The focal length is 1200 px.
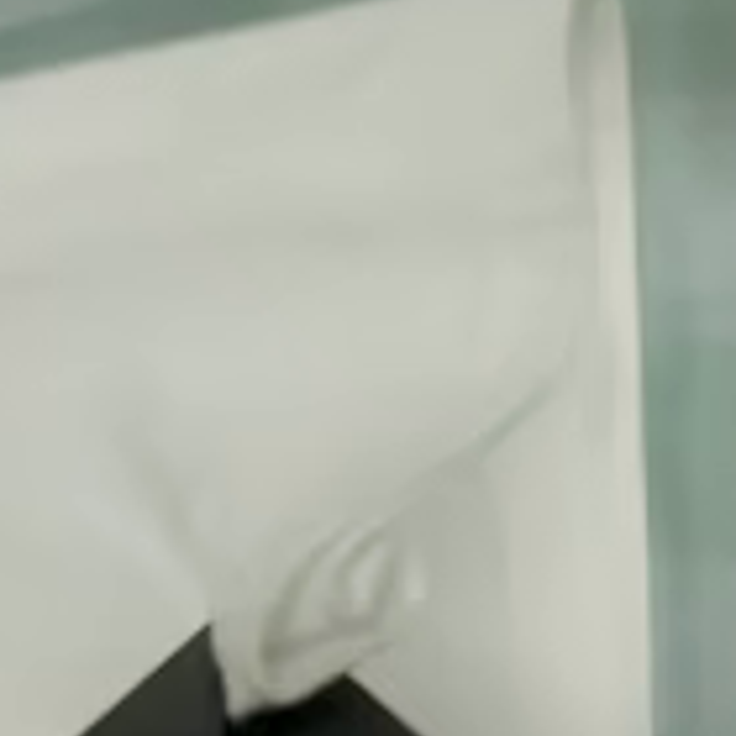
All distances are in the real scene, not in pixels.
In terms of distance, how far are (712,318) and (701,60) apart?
0.143 ft

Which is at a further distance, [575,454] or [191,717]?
[575,454]

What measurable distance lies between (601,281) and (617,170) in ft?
0.067

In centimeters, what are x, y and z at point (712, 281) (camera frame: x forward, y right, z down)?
(21.5, 5.8, -1.5)

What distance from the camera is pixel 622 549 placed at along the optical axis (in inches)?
9.37

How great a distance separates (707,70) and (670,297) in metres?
0.039

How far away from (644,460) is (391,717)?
9.8 cm

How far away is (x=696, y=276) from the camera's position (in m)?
0.216

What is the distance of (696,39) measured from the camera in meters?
0.203

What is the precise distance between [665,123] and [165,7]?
104 millimetres

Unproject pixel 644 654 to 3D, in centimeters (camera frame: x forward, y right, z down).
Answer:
(24.2, 5.4, 5.6)

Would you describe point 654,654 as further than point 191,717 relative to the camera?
Yes

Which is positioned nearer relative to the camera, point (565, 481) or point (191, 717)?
point (191, 717)

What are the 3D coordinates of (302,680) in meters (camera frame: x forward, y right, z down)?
(0.164, -0.009, 0.043)

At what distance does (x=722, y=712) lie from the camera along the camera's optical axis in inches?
9.44

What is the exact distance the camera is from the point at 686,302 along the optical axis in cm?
21.9

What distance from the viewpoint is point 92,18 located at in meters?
0.256

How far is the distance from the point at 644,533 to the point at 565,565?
1.7 centimetres

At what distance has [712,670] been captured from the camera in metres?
0.238

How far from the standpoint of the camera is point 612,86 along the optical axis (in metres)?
0.215

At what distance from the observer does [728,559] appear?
23.0 centimetres
